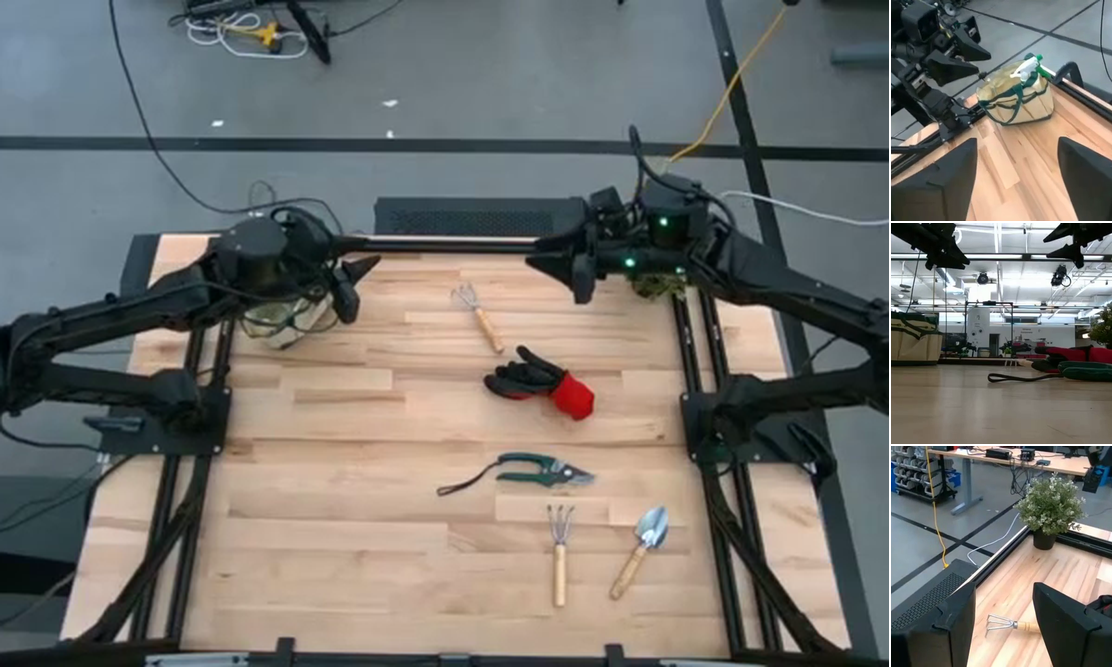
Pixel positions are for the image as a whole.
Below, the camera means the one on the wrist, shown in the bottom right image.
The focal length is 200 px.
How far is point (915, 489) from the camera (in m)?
3.080
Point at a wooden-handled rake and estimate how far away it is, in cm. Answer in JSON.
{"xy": [1009, 625], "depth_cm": 40.5}
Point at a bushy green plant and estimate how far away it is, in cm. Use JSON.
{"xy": [1050, 504], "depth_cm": 52.8}
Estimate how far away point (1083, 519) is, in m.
2.701
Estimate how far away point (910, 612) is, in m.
0.645
